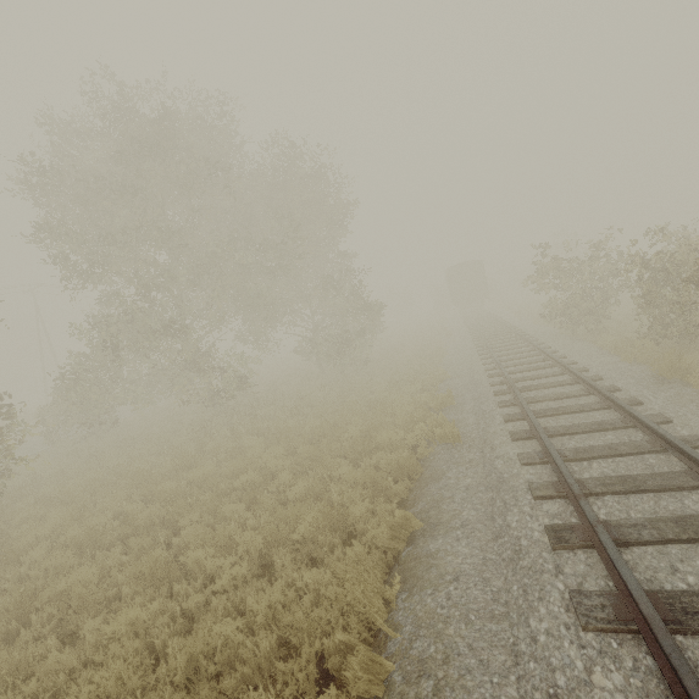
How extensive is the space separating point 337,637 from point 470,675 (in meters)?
1.53

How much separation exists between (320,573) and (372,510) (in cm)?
189

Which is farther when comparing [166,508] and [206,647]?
[166,508]

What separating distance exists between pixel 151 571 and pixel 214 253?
12.9 m

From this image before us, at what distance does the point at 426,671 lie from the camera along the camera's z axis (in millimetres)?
3272

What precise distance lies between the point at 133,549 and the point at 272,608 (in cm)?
425

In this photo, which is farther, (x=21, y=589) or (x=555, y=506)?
(x=21, y=589)

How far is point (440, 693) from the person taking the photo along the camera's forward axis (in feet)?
10.00

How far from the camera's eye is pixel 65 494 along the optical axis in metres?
10.4

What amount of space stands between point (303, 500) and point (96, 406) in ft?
43.3

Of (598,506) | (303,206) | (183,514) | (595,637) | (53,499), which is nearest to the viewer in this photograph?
(595,637)

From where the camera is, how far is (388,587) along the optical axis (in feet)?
14.9

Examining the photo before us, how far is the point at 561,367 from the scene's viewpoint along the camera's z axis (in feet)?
36.3

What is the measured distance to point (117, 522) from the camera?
841 cm

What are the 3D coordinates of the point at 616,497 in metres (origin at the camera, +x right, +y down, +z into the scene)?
(3.32, 1.84, 4.82)

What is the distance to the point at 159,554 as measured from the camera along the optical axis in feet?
21.1

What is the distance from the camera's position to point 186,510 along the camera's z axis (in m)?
8.03

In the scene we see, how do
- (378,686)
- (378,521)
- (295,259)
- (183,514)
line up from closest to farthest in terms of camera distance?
(378,686)
(378,521)
(183,514)
(295,259)

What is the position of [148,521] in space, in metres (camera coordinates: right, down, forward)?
(-4.19, 3.58, 7.96)

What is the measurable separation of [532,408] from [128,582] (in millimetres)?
8348

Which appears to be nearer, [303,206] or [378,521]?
[378,521]

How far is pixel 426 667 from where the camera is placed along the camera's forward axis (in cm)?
331

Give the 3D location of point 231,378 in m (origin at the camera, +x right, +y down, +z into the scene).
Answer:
(-4.84, 1.21, 15.88)
